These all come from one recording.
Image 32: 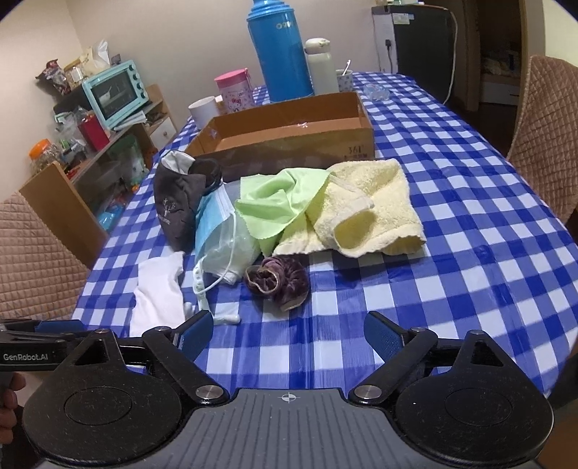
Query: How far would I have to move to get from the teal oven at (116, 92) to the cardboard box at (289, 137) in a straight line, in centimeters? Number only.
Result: 124.9
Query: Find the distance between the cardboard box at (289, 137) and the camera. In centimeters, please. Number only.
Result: 38.2
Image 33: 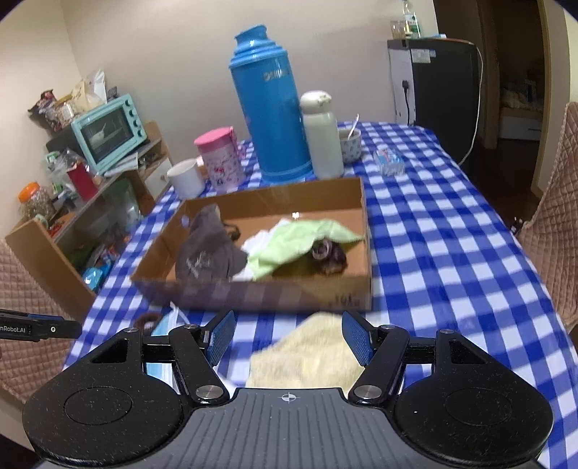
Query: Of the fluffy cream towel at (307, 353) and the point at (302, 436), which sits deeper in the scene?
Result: fluffy cream towel at (307, 353)
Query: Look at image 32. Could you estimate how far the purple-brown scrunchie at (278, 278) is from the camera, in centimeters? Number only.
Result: 24.4
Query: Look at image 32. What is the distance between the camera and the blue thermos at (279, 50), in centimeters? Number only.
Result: 54.1
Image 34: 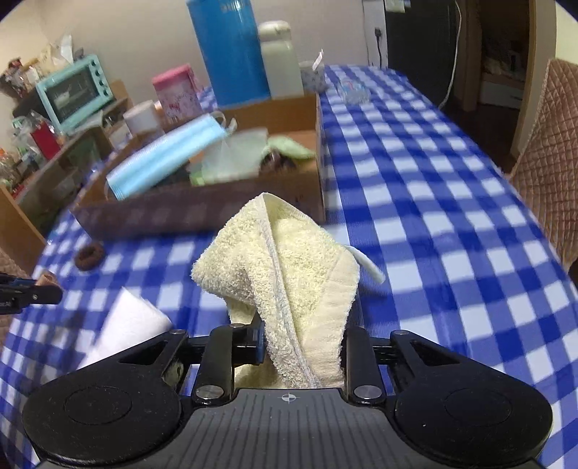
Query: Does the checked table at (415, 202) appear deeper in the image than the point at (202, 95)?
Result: No.
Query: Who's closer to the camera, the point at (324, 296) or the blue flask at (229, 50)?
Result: point at (324, 296)
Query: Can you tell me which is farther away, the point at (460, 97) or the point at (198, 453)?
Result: point at (460, 97)
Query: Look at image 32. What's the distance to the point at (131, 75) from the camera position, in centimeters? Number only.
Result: 104.9
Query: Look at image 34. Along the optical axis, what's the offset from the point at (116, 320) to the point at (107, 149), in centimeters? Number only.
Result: 78.7
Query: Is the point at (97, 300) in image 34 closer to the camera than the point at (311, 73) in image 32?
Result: Yes.
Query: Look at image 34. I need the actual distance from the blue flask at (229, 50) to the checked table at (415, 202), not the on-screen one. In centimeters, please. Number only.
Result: 43.6
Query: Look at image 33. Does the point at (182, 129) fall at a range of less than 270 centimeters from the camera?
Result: Yes.
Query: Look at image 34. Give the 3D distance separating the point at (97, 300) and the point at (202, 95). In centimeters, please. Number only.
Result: 69.3
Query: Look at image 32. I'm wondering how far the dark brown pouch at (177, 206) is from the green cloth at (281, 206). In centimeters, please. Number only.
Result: 15.3
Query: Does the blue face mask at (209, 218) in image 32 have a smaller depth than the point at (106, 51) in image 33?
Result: Yes.
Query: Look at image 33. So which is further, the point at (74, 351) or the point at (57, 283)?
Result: point at (57, 283)
